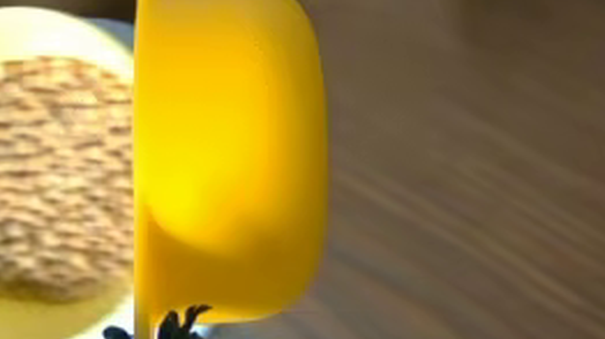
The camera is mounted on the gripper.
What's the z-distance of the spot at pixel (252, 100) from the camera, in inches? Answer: That's 4.2 in.
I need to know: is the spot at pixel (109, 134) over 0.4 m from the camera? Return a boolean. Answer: false
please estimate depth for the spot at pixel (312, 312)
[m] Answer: Looks like 0.321 m.
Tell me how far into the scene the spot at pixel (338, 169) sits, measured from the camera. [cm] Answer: 32.2 cm from the camera.
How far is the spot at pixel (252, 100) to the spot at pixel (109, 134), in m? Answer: Estimated: 0.180 m.
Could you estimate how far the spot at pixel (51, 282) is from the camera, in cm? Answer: 27.4 cm, roughly.
